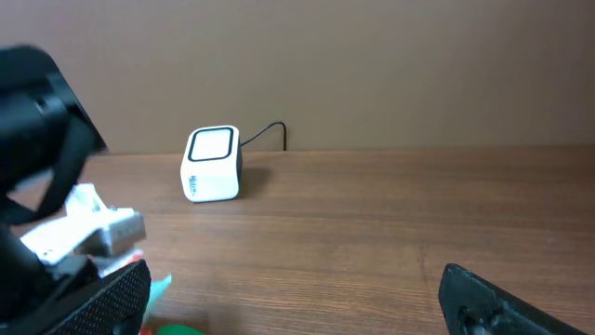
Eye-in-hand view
Is the small white barcode scanner at a distance of less than 700 millimeters from the tips of the gripper fingers?
Options: Yes | No
Answer: Yes
